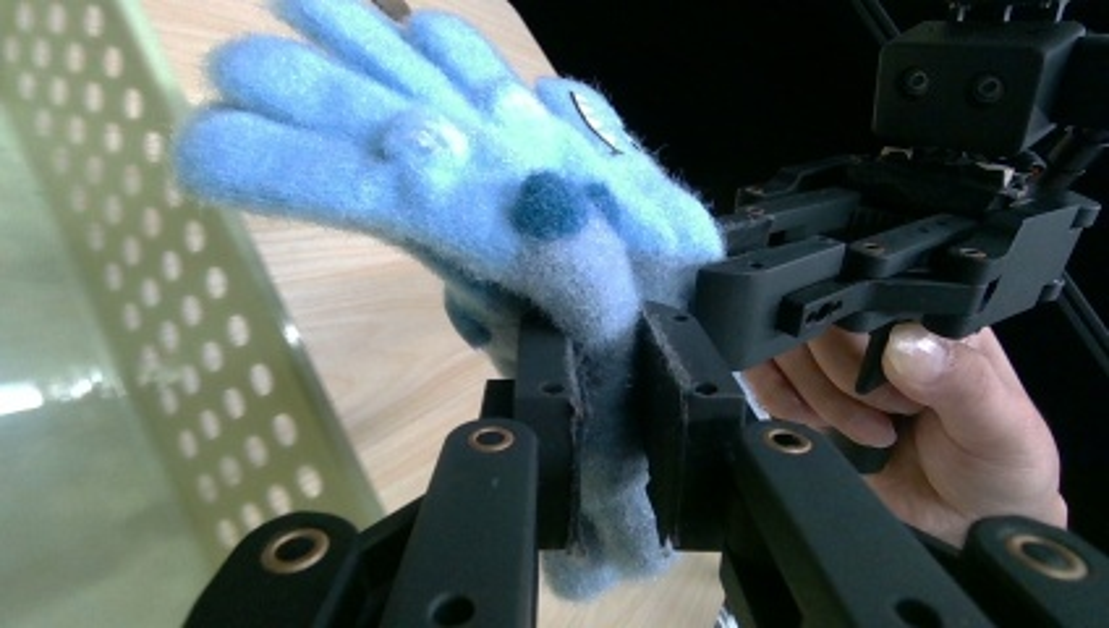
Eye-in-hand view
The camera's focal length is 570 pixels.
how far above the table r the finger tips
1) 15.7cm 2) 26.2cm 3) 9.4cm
1

